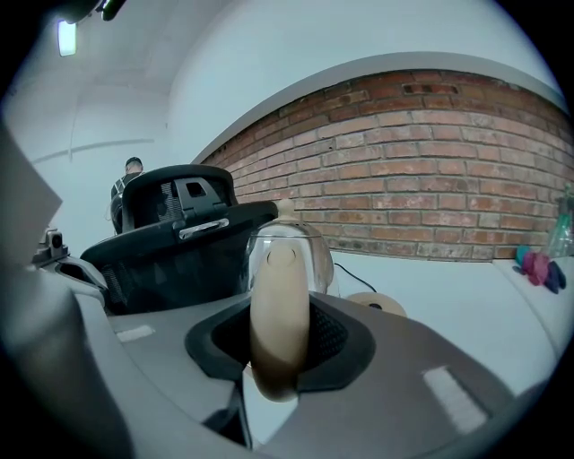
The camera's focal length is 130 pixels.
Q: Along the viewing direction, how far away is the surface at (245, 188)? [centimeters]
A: 84.0 centimeters
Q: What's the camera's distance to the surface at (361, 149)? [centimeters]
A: 43.1 centimeters
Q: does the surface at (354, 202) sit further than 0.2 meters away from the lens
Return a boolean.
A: True
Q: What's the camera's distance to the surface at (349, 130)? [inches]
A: 17.1 inches
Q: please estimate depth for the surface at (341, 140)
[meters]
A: 0.464 meters
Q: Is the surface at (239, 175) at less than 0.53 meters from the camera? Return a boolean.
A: False
